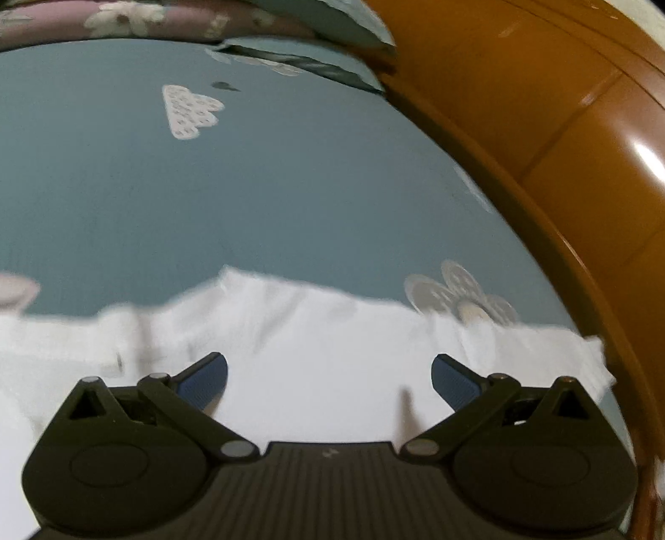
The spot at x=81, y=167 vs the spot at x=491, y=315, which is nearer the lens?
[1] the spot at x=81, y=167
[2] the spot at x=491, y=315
1
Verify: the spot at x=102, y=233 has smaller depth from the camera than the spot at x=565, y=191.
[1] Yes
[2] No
1
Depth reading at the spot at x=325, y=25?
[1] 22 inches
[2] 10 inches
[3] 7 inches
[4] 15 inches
1
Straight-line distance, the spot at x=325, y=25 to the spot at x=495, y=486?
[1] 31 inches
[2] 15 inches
1
